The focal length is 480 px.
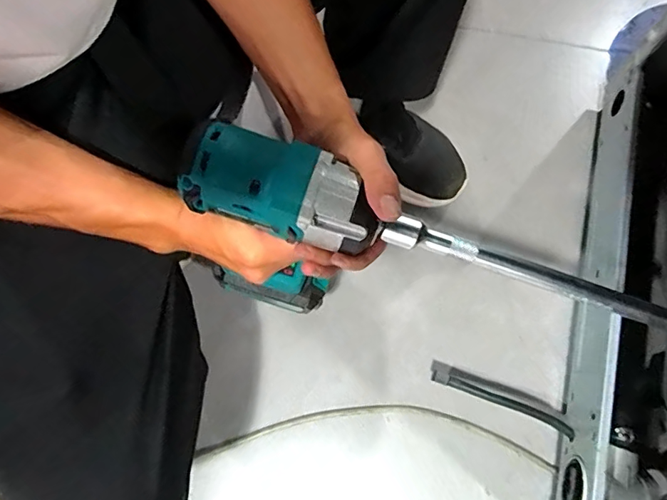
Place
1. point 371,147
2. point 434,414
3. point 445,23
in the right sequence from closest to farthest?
point 371,147 → point 445,23 → point 434,414

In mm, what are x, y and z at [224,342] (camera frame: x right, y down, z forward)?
(-129, 110, 575)

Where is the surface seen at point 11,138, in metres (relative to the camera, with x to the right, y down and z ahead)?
(-0.210, -0.073, 0.327)

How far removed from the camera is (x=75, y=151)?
34.9 centimetres

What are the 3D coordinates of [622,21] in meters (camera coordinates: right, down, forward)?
(0.451, -0.356, 0.719)

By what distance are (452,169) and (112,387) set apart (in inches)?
18.04

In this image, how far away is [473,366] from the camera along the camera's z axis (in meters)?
0.57

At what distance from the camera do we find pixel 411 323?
59.9cm

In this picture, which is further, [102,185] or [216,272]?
[216,272]

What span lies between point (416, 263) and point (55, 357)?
418 mm

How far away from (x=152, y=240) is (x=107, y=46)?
0.14 metres

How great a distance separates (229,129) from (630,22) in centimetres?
72.4

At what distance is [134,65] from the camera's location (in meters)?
0.36

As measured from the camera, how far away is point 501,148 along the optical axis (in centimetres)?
67.3

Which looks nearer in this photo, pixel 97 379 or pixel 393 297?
pixel 97 379

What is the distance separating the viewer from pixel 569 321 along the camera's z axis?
1.902 feet

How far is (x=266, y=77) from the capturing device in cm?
35.0

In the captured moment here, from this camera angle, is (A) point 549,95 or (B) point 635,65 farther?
(A) point 549,95

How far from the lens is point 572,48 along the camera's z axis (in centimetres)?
71.0

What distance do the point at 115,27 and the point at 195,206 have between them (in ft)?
0.49

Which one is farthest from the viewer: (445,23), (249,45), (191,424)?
(445,23)

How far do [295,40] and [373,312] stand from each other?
1.192 ft

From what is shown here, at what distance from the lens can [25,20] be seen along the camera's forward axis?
272 millimetres
